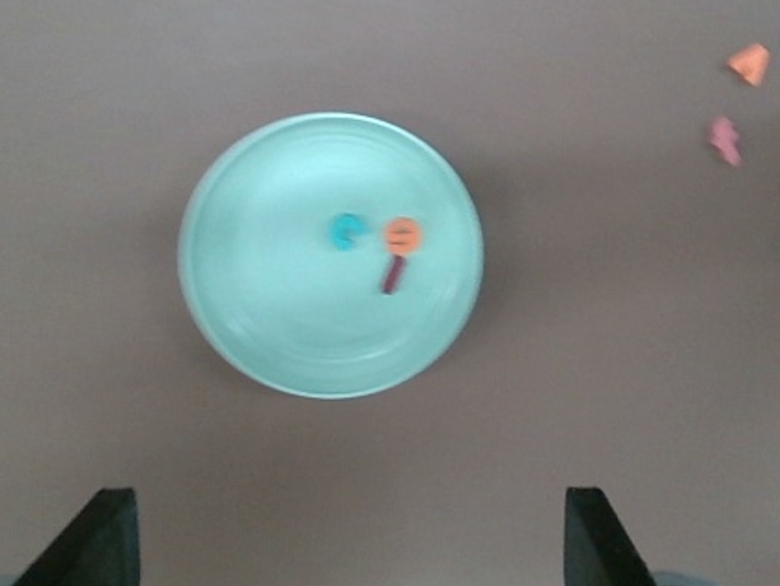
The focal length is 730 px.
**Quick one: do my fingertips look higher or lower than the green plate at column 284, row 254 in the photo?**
lower

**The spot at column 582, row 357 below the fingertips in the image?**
no

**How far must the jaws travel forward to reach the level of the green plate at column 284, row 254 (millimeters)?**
about 335 mm

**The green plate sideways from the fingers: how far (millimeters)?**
left: 69 mm

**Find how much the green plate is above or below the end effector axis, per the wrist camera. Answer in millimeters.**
up: 16 mm

